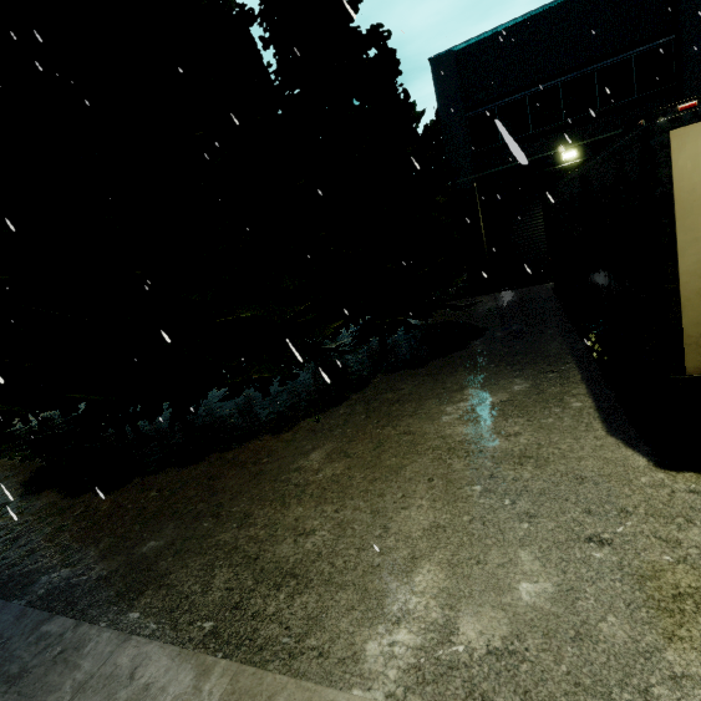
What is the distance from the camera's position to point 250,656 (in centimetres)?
340

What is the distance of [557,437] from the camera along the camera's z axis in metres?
5.67

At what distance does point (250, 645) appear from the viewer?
11.5ft

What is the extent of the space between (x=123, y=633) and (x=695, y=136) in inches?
269

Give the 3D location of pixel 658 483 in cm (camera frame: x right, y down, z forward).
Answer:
(324, 142, 437)

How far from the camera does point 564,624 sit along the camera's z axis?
312 cm

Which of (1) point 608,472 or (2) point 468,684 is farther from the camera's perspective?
(1) point 608,472

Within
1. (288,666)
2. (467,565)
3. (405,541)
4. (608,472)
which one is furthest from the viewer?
(608,472)

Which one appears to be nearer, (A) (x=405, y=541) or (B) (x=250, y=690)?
(B) (x=250, y=690)

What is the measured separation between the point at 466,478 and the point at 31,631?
5144 millimetres

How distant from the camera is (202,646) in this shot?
3596mm

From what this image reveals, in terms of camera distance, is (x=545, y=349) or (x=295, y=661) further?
(x=545, y=349)

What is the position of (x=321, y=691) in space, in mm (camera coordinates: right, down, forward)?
(-212, 2453, 2838)

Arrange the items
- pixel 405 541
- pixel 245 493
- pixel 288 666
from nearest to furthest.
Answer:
pixel 288 666, pixel 405 541, pixel 245 493

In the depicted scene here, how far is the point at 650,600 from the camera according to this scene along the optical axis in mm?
3163

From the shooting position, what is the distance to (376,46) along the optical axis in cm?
1119

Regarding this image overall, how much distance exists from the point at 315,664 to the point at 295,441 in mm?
4507

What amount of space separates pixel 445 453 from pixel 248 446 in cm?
398

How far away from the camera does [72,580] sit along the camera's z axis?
4.95 metres

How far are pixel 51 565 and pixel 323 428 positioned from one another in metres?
4.64

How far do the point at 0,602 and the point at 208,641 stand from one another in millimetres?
3080

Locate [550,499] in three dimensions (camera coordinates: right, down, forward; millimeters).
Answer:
(2193, 1658, 4490)

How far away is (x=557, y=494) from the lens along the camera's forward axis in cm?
455
